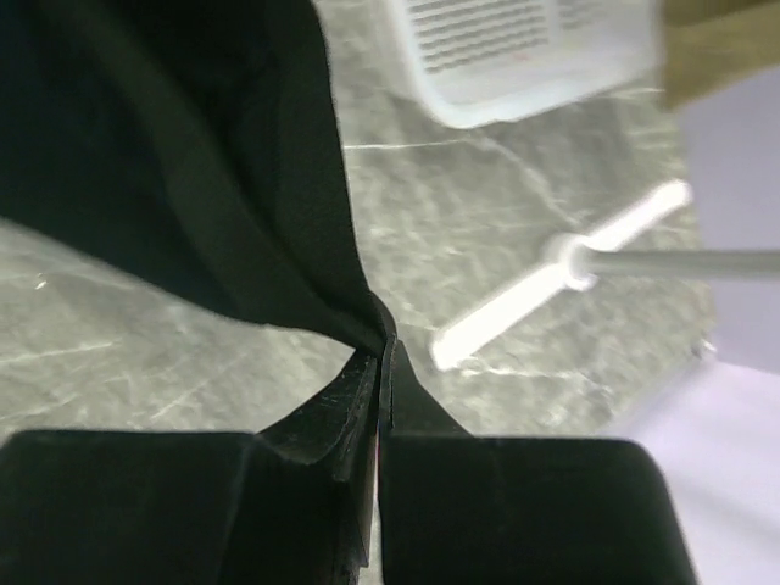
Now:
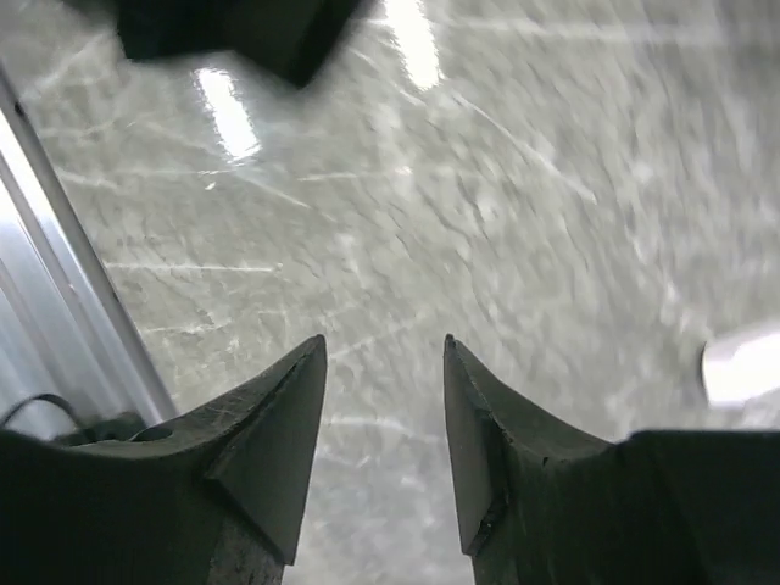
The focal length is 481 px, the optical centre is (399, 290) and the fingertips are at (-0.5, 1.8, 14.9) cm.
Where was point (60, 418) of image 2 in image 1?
out of view
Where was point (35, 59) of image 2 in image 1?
out of view
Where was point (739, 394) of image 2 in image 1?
[455, 360]
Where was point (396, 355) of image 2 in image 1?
[228, 388]
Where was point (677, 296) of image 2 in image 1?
[409, 306]
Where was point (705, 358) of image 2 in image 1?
[431, 342]
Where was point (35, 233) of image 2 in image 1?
out of view
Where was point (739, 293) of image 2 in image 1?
[444, 298]
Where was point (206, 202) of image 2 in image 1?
[38, 299]
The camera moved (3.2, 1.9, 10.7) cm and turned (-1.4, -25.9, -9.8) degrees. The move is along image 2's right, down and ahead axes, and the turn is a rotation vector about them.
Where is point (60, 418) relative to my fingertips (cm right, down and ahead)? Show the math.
Match in image 1: out of view, so can't triangulate
Depth ≈ 28.0 cm
Right of the camera ≈ -20.0 cm
Down from the camera ≈ 7.6 cm
From the fingertips = (right, down, depth) - fingertips = (-20.0, 7.6, 28.0) - (-0.5, 1.8, 14.9) = (-19.5, 5.8, 13.1) cm
Is that point where the fingertips would close? no
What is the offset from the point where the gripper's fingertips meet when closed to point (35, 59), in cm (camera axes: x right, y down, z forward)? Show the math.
Match in image 1: out of view, so can't triangulate
Depth ≈ 24.1 cm
Right of the camera ≈ -18.5 cm
Down from the camera ≈ -11.7 cm
From the fingertips = (right, down, depth) - fingertips = (-18.5, -11.7, 24.1) - (-0.5, 1.8, 14.9) = (-18.0, -13.5, 9.2) cm
Is that point where the fingertips would close? no
